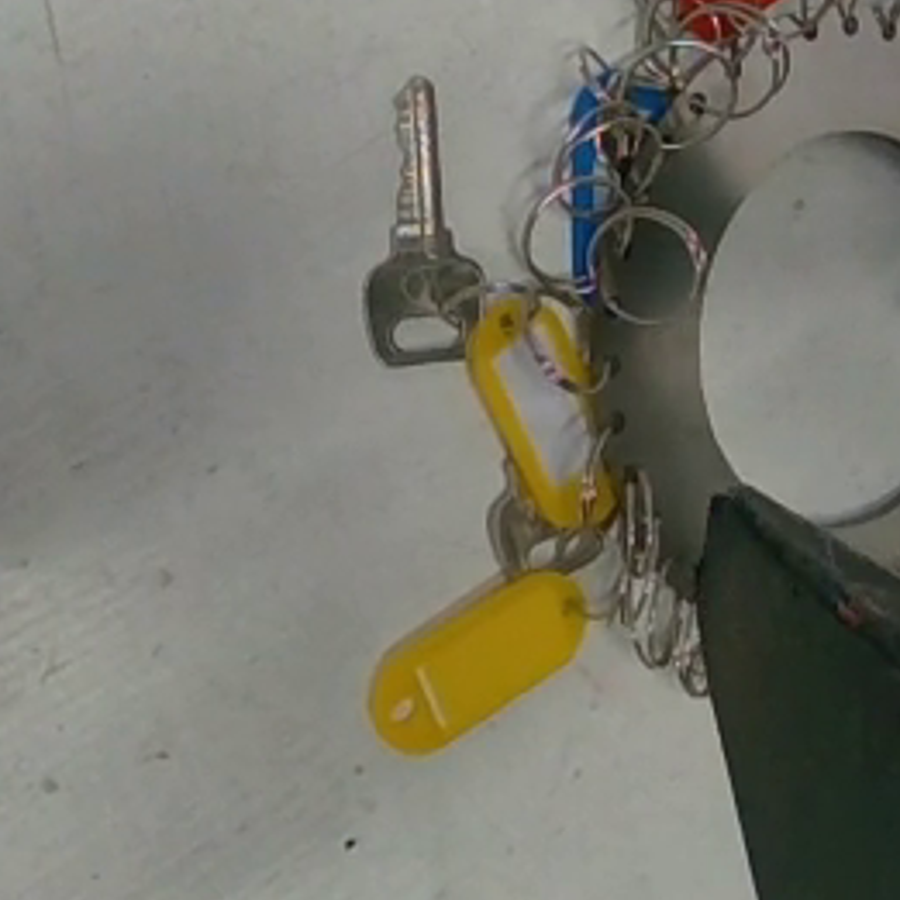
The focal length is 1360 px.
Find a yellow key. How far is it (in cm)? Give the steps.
Location: (508, 636)
Edges: (373, 726), (577, 590)
Size in pixels = sqrt((577 - 373)^2 + (726 - 590)^2) = 245 px
Actual size: about 4.8 cm
Distance = focal length * actual size / size in pixels = 1360 * 4.8 / 245 = 26.6 cm
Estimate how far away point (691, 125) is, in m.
0.276
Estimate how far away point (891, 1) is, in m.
0.299
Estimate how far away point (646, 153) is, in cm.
27.2
